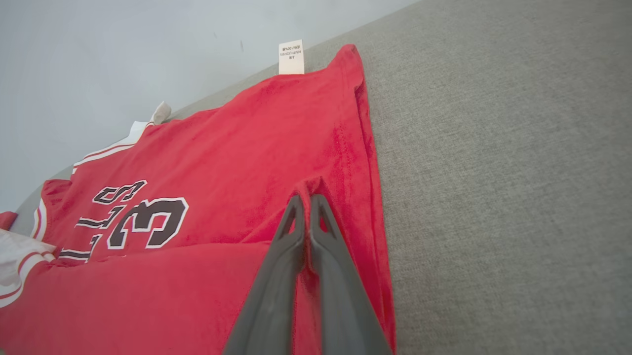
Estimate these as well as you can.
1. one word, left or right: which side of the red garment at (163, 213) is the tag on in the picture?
right
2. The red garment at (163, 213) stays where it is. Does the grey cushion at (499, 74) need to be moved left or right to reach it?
left
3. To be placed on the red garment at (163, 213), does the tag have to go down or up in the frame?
down
